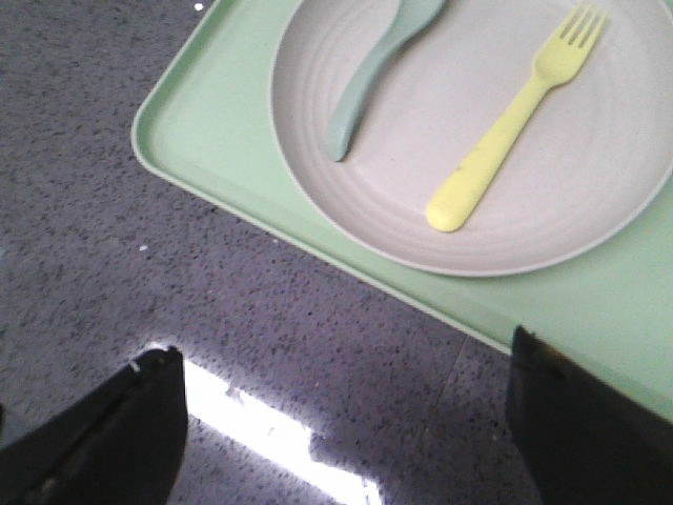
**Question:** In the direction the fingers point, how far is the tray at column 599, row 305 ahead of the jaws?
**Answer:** Approximately 0.143 meters.

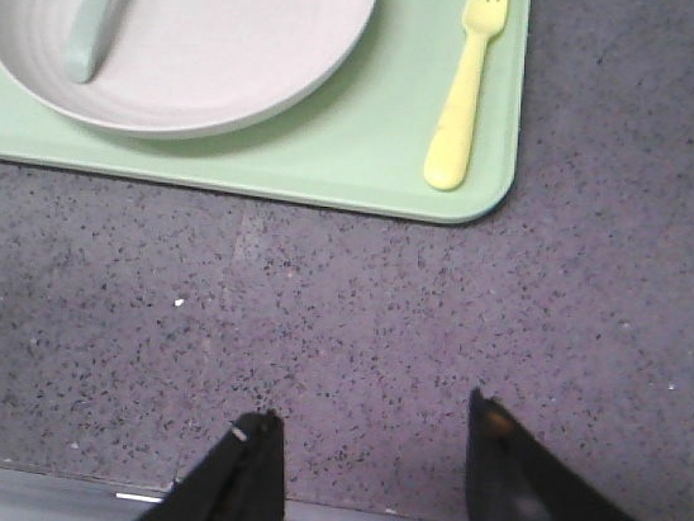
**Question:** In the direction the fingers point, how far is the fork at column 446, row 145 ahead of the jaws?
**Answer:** Approximately 0.240 meters.

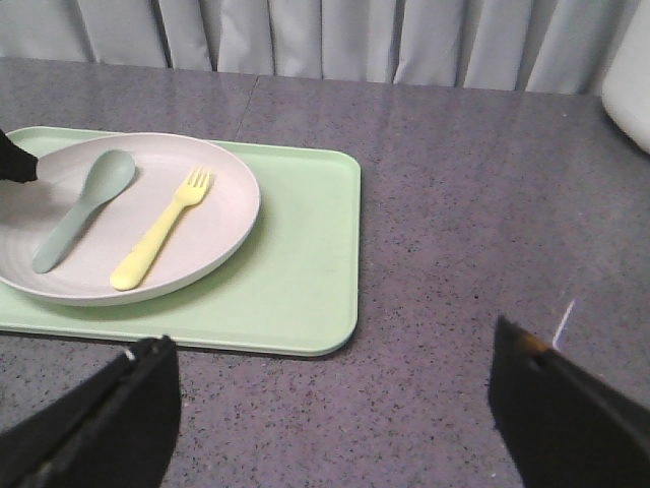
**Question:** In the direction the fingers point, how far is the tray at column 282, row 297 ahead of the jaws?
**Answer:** Approximately 0.244 meters.

